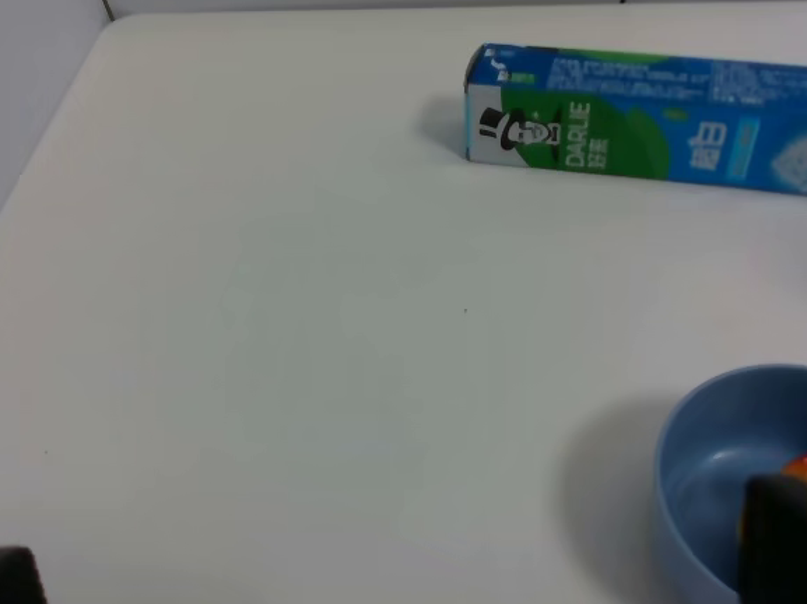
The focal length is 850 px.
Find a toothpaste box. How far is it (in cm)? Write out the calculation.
Location: (611, 113)
Opposite edges: (642, 176), (651, 56)
Apparent span = √((651 - 642)² + (176 - 56)²) = 120 px
Real span ≈ 6.7 cm
Distance = focal length × real span / apparent span = 850 × 6.7 / 120 = 47.5 cm
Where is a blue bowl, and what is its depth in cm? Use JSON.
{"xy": [751, 418], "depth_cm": 38.8}
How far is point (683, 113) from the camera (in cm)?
47.3
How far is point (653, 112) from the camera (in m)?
0.478
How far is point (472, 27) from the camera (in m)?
0.630
